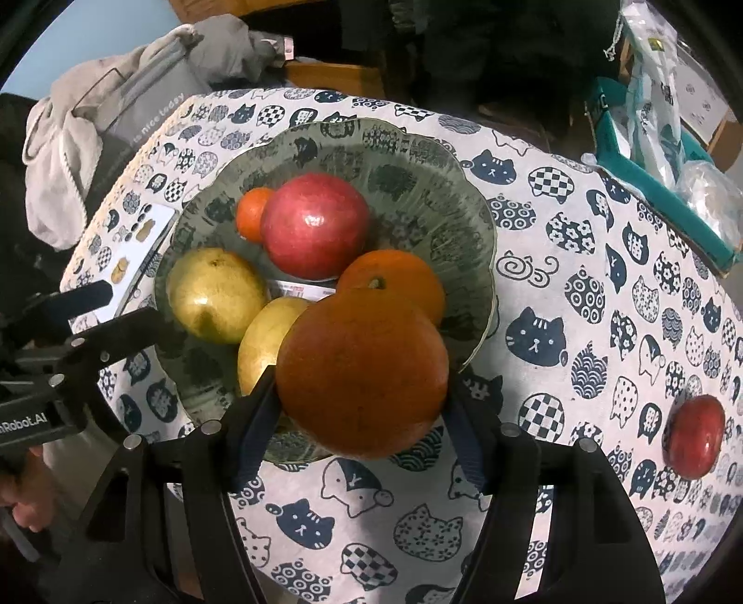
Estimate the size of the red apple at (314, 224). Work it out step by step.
True size ≈ 6.4 cm
Opposite edges: (297, 276), (331, 175)
Size in pixels = √((331 - 297)² + (276 - 175)²) = 107 px
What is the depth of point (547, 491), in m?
0.124
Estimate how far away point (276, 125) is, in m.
0.276
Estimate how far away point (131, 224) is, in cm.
28.7
